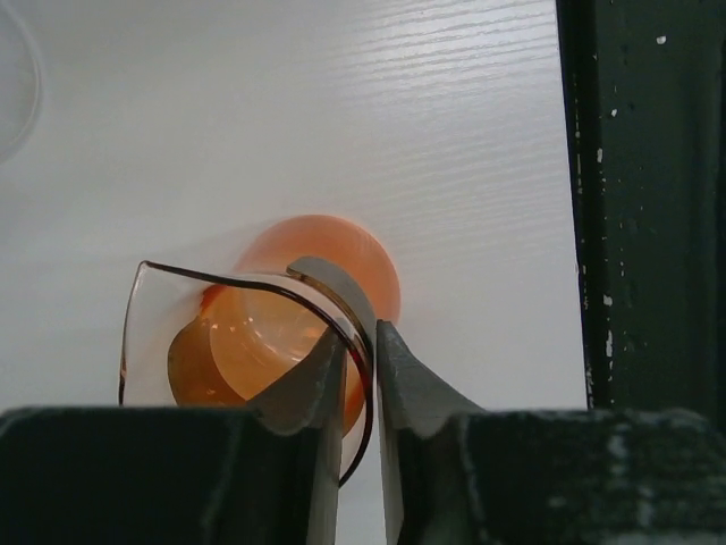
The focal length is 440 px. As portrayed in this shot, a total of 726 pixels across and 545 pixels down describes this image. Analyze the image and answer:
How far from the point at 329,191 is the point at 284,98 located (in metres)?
0.054

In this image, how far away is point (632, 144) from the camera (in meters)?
0.221

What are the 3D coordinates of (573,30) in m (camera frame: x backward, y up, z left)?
(-0.217, 0.121, -0.102)

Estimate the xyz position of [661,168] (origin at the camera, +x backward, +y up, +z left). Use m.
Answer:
(-0.222, 0.054, -0.149)

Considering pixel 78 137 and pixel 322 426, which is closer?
pixel 322 426

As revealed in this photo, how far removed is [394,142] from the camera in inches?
9.13

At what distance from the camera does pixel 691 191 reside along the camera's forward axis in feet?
0.728

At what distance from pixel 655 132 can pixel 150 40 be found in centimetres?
26.3

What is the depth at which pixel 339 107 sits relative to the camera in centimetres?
23.1

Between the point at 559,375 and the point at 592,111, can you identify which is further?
the point at 559,375

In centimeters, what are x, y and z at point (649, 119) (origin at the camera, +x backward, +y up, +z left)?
(-21.8, 7.8, -14.1)

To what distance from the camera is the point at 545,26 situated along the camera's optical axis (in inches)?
8.56

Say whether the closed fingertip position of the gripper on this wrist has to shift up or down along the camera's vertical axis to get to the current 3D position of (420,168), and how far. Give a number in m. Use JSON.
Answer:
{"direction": "up", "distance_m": 0.074}

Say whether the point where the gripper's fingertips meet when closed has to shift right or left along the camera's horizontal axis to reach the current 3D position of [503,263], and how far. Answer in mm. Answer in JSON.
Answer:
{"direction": "right", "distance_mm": 75}

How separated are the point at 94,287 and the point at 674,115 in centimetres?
32.6

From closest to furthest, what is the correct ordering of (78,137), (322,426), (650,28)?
(322,426), (650,28), (78,137)

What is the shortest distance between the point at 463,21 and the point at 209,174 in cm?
15.4

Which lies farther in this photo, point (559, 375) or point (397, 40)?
point (559, 375)

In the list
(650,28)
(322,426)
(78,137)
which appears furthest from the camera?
(78,137)

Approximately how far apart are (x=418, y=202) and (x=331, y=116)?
0.210 feet

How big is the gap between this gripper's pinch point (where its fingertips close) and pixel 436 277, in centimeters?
10.3

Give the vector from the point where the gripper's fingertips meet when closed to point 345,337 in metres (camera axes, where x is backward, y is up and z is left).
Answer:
(0.022, 0.000, 0.004)

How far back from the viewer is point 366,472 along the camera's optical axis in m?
0.266

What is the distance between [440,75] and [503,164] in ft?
0.181

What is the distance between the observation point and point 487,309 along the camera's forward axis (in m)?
0.244

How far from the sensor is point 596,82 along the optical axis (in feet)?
0.719

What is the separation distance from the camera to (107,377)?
0.268 m
